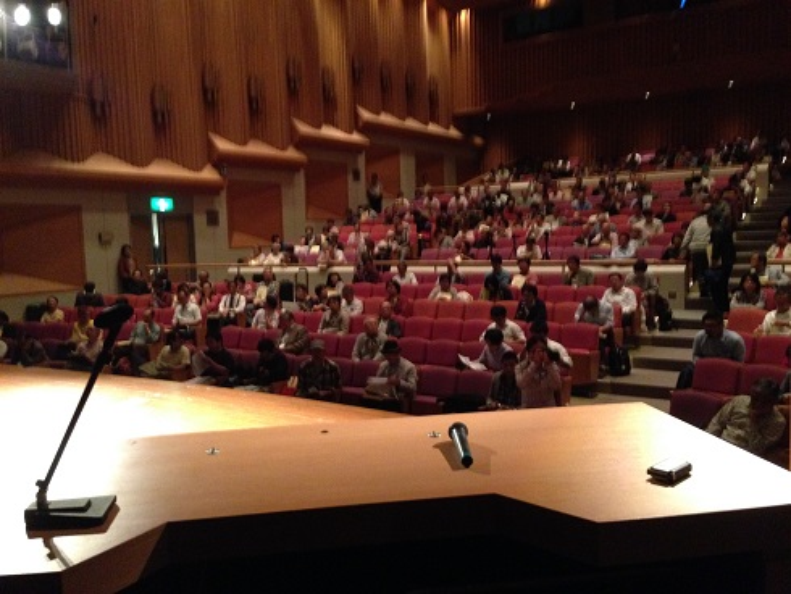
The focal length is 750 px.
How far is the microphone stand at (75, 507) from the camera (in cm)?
131.3
